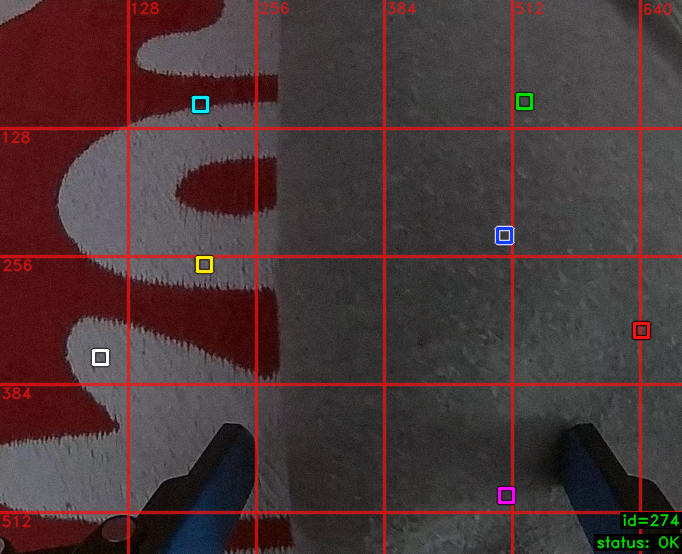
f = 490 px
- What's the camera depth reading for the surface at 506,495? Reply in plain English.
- About 9.5 cm.
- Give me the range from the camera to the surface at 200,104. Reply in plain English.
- 15.1 cm or so.
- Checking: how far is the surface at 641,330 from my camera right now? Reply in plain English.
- The surface at 641,330 sits about 10.6 cm away.
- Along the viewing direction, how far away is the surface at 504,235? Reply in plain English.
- 10.0 cm, roughly.
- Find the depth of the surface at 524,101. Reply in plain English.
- It's about 10.7 cm away.
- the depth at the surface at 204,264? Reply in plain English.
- 13.7 cm from the camera.
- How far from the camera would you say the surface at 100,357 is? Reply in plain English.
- It's about 12.7 cm away.
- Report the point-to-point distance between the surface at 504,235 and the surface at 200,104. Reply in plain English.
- 10.8 cm or so.
